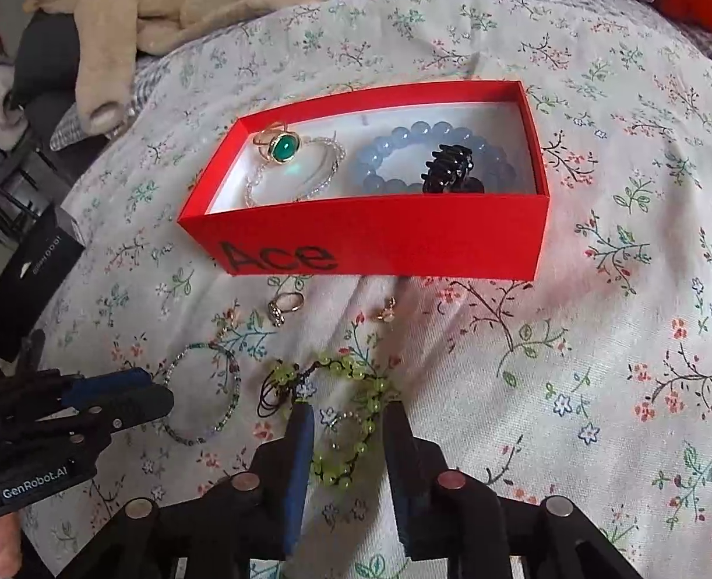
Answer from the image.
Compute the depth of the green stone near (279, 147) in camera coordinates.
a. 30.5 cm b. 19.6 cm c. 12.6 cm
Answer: b
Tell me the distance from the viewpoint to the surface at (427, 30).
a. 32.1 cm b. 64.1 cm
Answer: a
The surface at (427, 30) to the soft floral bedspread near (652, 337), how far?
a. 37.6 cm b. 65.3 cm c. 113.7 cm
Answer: a
